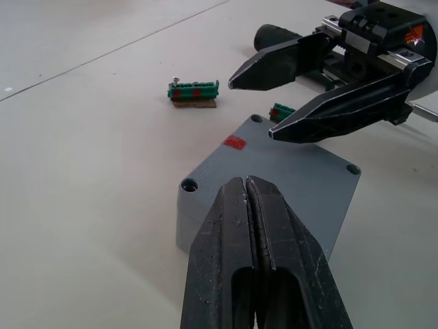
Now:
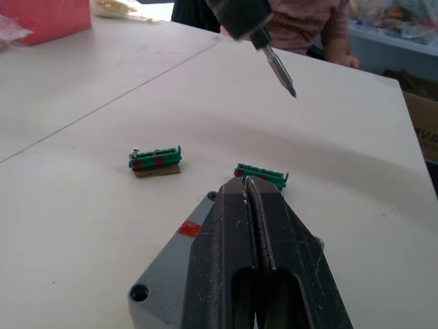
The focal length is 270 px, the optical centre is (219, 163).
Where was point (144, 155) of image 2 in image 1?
[183, 86]
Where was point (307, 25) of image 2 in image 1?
out of view
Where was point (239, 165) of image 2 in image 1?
[276, 105]
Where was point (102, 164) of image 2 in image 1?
[142, 92]
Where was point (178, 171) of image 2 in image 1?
[215, 106]
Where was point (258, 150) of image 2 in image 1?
[294, 94]
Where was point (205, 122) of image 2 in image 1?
[242, 62]
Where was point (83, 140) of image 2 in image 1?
[123, 69]
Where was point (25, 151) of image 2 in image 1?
[69, 75]
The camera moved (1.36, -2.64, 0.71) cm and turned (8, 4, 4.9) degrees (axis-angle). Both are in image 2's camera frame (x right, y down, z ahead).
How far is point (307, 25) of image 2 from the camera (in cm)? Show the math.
Same point in image 1: out of view, so can't triangulate
Depth ≈ 90.4 cm
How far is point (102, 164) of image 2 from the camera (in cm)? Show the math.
Same point in image 1: (142, 92)
Lens distortion: small
Without the rotation = (142, 92) rotated by (-8, -4, -4.9) degrees = (119, 137)
Parallax in y = 137 - 164 = -27 px
Pixels from centre = 137 - 163 = -26 px
Depth = (focal length * move down - pixels from centre * move ahead) / parallax = (270 * (-2.64) - (-26) * 0.71) / (-27) = (-712.8 - (-18.46)) / (-27) = -694.34 / (-27) = 25.7 cm
